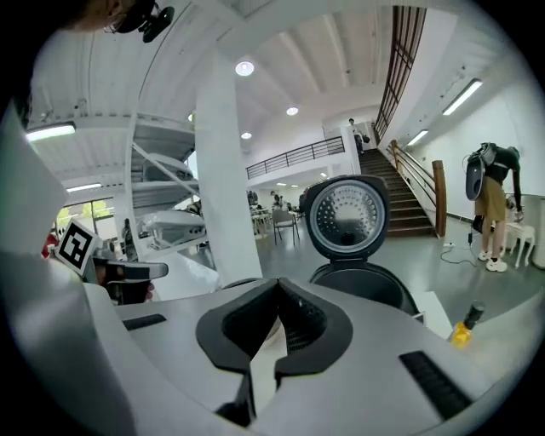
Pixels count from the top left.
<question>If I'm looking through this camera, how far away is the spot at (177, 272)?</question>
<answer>Maybe 118.9 centimeters.</answer>
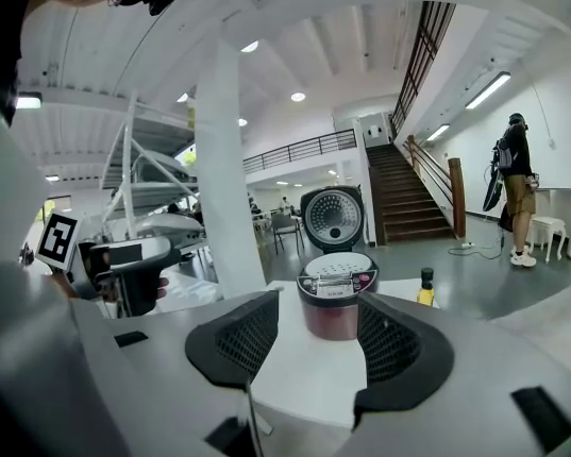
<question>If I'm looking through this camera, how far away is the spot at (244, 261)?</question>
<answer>Maybe 108.0 centimeters.</answer>
